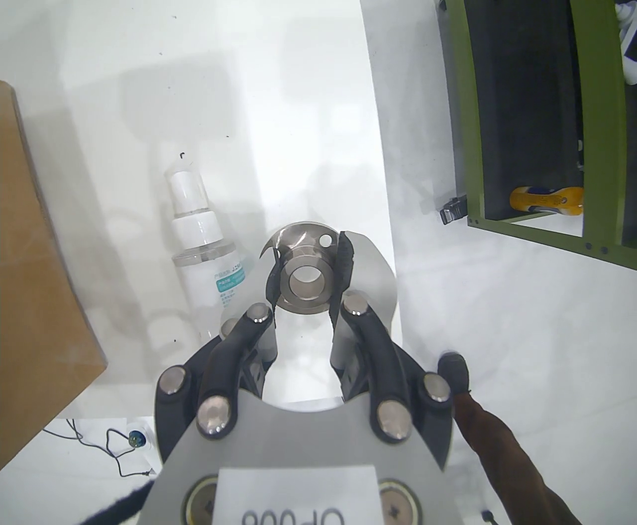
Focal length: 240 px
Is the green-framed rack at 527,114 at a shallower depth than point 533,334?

Yes.

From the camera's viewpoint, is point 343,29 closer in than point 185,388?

No.

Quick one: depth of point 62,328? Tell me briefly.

The distance between the lens and point 62,328 is 0.171 m.

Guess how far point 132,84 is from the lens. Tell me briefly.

Point 132,84 has a depth from the camera of 0.142 m.

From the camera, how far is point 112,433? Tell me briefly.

From the viewpoint of this photo, point 112,433 is 1.067 m away.

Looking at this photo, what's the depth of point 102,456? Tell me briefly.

Relative to the camera, point 102,456 sits at a depth of 1.103 m.

